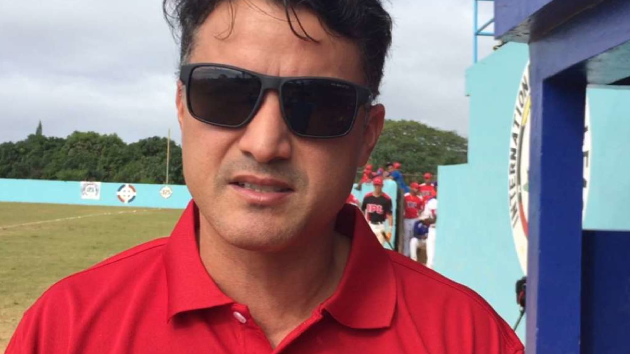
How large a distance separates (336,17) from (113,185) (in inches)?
1653

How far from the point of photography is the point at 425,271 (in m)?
1.93

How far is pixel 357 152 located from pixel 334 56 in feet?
0.83

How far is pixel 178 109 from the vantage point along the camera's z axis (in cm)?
187

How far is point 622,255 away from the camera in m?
3.13

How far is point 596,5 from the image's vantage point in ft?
8.11

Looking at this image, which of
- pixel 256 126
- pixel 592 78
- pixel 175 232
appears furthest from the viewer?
pixel 592 78

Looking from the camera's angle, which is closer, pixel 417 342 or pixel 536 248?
pixel 417 342

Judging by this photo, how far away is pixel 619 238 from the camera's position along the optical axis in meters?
3.14

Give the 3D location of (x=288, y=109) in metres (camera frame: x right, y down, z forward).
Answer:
(-0.06, -0.15, 1.57)

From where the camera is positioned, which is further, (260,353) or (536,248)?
(536,248)

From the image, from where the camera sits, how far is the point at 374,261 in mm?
1877

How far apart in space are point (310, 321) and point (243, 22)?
72cm

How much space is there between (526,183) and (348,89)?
4.37 metres

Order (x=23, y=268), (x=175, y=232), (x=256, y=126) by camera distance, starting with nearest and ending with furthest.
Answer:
(x=256, y=126) < (x=175, y=232) < (x=23, y=268)

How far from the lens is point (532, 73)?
10.2ft

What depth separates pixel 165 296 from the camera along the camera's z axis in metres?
1.68

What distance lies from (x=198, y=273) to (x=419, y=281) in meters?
0.59

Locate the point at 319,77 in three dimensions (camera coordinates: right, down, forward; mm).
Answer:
(11, -230, 1600)

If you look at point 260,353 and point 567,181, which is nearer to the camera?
point 260,353

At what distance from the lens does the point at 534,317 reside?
3016mm

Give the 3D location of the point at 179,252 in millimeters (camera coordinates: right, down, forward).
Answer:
(-343, 192, 1769)

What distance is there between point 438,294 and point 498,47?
19.8ft
